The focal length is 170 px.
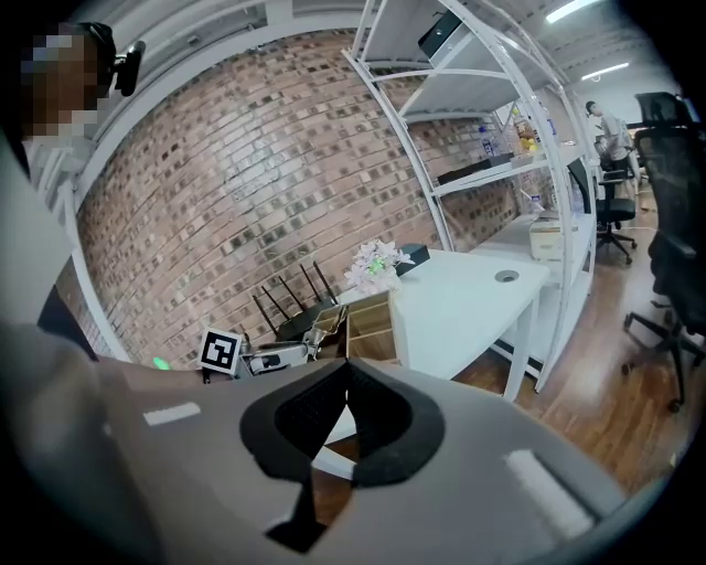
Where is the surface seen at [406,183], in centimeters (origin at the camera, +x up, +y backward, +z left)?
(46.5, -73.7, -27.0)

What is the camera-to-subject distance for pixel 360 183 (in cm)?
70.0

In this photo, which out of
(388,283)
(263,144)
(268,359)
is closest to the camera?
(268,359)

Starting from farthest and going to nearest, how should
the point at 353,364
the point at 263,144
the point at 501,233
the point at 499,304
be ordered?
1. the point at 501,233
2. the point at 263,144
3. the point at 499,304
4. the point at 353,364

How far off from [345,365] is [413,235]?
81.6 centimetres

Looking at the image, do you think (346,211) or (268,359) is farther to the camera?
(346,211)

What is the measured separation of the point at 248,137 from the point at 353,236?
2.247 feet

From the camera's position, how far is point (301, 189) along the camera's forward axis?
2.165 ft

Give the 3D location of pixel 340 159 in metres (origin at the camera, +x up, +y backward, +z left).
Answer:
(0.535, -0.659, 0.051)

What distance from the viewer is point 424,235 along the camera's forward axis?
0.813m

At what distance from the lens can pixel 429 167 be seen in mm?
739

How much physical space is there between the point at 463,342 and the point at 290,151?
2.958 ft

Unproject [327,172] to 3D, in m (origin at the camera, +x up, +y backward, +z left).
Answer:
(0.467, -0.663, 0.109)

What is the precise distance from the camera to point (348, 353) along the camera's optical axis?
29.2 cm

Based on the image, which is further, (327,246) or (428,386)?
(327,246)

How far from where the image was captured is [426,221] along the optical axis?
798 mm

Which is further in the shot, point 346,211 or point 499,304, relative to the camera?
point 346,211

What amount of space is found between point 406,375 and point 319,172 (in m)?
0.794

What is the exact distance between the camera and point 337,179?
2.225ft

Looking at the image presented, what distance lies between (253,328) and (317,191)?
719 mm

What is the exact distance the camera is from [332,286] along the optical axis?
78.1 cm

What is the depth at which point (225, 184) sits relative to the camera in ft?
1.909

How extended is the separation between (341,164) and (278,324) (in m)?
0.811
